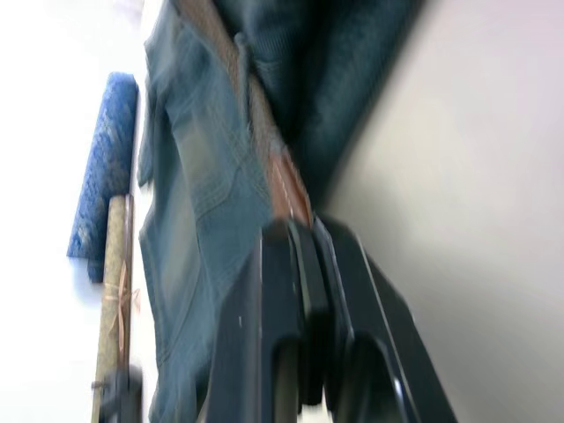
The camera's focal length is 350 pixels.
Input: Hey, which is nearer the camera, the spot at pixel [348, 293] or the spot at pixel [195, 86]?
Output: the spot at pixel [348, 293]
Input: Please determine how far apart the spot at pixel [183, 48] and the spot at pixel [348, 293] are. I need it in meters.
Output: 0.315m
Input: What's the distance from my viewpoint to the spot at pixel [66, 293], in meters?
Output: 0.604m
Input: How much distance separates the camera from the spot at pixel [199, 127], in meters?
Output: 0.265m
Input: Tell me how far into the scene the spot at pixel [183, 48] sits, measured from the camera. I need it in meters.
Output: 0.313m
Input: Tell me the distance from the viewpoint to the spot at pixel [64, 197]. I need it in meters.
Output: 0.635m
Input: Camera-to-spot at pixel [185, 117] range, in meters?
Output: 0.302m
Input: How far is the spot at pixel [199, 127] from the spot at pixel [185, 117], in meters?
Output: 0.046m
